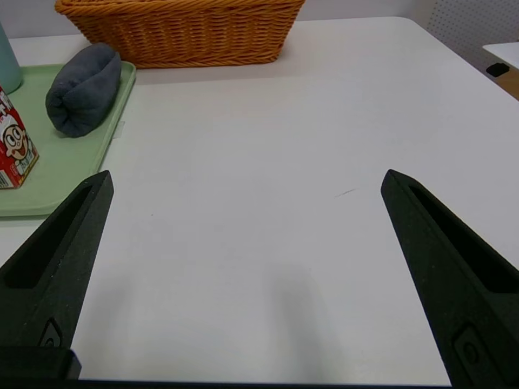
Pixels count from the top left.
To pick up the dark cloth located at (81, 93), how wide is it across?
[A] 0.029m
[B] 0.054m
[B] 0.054m
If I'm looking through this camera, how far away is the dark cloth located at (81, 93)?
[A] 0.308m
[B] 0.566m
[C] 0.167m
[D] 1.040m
[A] 0.308m
